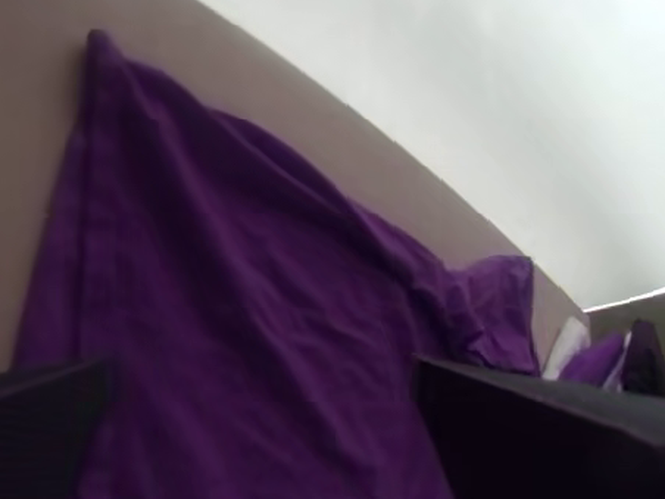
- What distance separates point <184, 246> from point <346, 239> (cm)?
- 14.8 cm
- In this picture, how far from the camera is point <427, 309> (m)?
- 0.458 m
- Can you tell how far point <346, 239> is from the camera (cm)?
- 40.2 cm
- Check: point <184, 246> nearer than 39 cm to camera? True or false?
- true
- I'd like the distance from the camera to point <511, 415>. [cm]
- 7.6 cm
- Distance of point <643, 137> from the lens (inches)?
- 25.4 in
